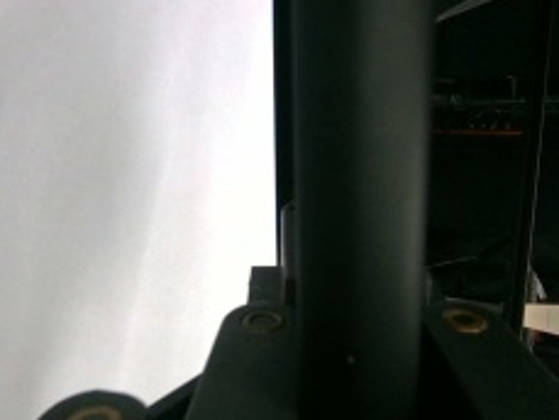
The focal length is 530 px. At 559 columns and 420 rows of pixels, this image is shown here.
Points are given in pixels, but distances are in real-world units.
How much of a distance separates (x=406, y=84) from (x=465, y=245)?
1846 mm

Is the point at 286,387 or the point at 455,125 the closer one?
the point at 286,387

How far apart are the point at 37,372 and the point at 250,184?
0.13 meters

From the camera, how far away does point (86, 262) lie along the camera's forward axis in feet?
0.56

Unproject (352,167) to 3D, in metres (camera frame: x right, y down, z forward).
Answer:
(0.007, -0.004, 0.051)

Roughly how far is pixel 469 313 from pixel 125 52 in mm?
147

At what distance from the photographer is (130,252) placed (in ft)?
0.62

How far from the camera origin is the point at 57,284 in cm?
16.1

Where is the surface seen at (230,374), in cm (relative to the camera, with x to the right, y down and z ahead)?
(-0.6, 2.0, 6.4)

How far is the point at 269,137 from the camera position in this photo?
0.27m

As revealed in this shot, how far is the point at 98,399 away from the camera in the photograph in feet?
0.20

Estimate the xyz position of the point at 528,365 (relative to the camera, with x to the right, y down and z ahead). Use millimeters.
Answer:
(30, 19, 64)

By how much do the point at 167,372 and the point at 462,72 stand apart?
1.51 metres

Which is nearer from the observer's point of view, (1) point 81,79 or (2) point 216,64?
(1) point 81,79

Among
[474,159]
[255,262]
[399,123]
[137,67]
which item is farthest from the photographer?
[474,159]

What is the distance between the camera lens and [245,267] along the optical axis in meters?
0.26

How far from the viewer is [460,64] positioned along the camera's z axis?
1522 millimetres

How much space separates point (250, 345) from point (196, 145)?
0.518 feet

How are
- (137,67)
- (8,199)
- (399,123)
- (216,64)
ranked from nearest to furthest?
(399,123) → (8,199) → (137,67) → (216,64)

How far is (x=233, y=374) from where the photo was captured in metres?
0.06

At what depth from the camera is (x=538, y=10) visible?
1.11m

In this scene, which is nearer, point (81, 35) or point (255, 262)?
point (81, 35)

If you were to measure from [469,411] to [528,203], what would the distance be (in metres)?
1.14
